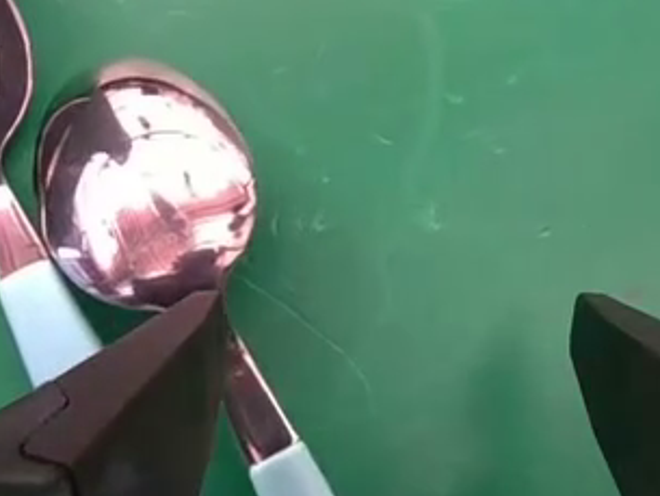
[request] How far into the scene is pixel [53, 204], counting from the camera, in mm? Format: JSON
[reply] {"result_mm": 120}
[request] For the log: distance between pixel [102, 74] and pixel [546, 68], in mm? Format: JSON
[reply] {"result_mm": 92}
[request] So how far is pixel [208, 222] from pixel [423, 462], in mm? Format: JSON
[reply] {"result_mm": 56}
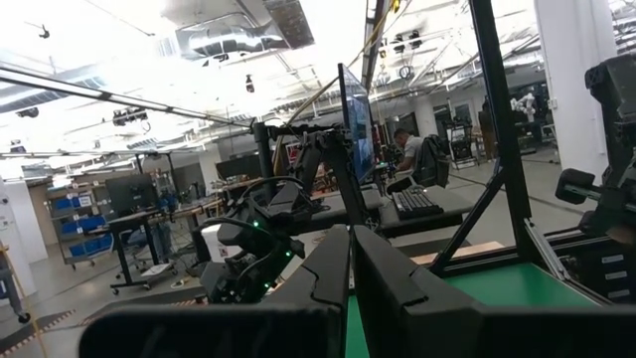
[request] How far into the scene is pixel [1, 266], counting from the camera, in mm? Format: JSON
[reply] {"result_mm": 3719}
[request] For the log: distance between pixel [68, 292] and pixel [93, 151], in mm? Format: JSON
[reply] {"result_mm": 2173}
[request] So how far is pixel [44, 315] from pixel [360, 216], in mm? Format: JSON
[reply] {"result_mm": 4889}
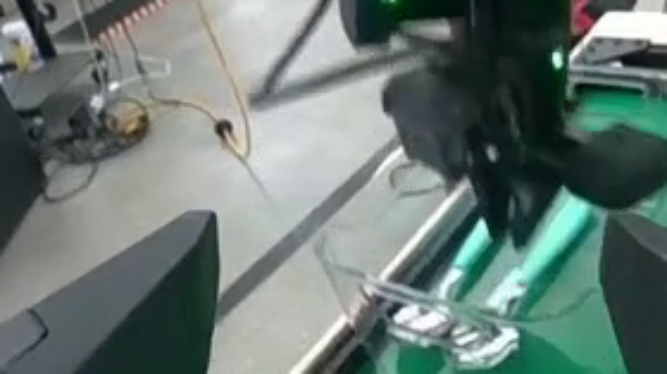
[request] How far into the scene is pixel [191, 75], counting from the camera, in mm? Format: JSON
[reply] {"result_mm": 3327}
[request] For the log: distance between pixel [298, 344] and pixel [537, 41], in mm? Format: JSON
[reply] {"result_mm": 1492}
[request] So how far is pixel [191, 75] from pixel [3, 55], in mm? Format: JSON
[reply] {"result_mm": 922}
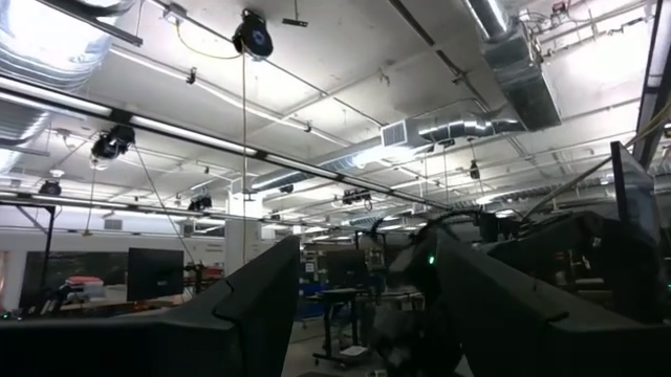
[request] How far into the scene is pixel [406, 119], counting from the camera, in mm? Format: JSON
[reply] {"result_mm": 4075}
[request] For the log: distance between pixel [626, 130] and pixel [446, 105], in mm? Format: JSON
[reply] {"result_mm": 2315}
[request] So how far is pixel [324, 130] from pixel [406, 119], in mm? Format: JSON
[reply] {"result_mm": 1033}
